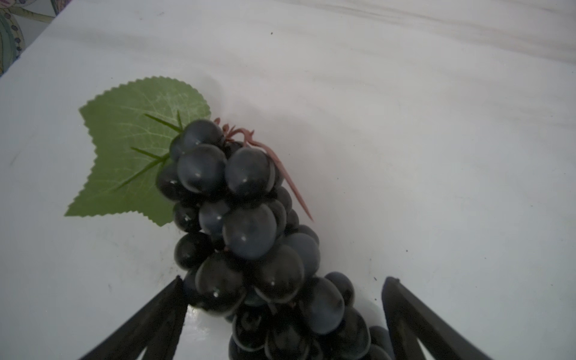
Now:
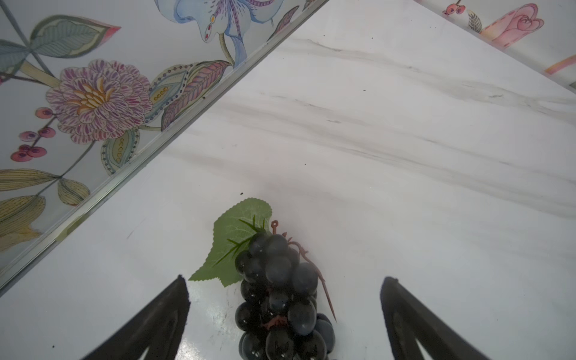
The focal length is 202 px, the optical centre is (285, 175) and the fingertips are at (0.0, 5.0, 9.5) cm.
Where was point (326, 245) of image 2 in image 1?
[301, 139]
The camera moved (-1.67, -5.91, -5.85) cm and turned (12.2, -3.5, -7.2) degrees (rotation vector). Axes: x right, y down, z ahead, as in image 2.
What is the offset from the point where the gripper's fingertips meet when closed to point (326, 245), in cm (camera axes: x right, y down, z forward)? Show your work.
Match in image 1: (301, 139)
Lens distortion: small, but non-square pixels can throw off triangulation
Depth ≈ 19.7 cm
Right of the camera ≈ 4.0 cm
Down from the camera ≈ 6.4 cm
From the fingertips = (right, down, depth) - fingertips = (4.0, 6.4, 19.7) - (0.0, 5.0, 9.5) = (4.0, 1.4, 10.2) cm
Between the fingers? no
